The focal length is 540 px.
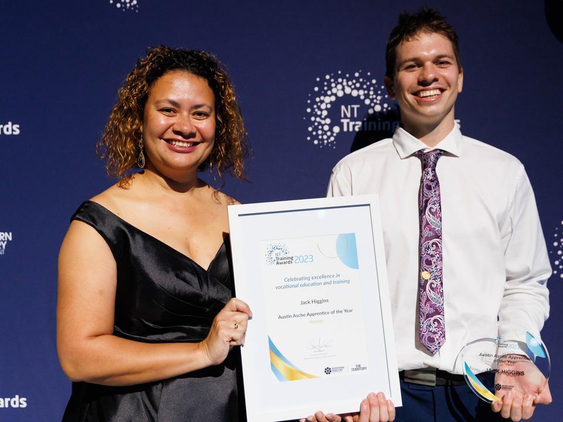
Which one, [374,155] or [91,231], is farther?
[374,155]

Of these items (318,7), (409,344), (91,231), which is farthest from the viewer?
(318,7)

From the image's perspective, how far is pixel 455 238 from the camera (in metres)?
1.75

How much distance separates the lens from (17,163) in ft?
8.79

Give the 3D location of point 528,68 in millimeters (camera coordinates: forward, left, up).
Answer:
(2543, -1173, 678)

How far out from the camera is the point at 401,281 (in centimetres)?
175

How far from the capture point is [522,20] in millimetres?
2527

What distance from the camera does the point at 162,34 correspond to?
2.59 metres

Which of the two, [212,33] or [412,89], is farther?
[212,33]

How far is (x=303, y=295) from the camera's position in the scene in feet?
5.08

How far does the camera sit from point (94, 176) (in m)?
2.67

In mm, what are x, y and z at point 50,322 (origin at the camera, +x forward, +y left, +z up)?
(2721, 1166, -563)

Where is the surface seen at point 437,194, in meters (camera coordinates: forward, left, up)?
(1.74, -0.51, 0.05)

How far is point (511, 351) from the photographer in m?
1.61

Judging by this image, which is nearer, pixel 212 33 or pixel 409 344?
pixel 409 344

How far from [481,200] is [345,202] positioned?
502 millimetres

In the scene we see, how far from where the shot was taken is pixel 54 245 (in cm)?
269

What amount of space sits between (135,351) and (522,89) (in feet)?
6.94

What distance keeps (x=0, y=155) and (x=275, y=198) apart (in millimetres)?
1380

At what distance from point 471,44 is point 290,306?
5.58 ft

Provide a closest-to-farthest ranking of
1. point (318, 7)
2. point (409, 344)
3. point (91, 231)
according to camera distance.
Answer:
point (91, 231), point (409, 344), point (318, 7)

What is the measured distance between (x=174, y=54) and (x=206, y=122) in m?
0.23

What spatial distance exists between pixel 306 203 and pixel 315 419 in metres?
0.63
